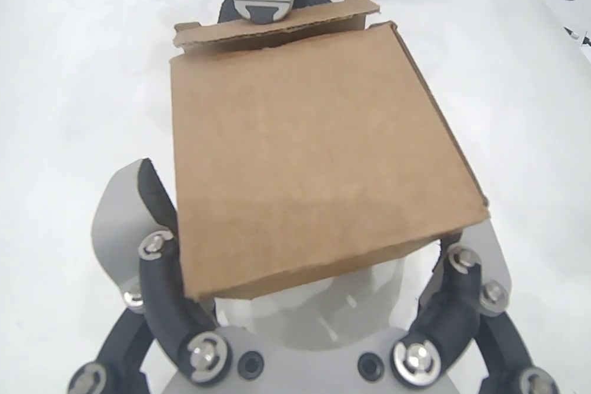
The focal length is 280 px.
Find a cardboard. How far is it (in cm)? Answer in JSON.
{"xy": [320, 159], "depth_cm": 8.1}
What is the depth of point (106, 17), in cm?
22.4
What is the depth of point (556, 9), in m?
1.087
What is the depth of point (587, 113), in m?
0.186
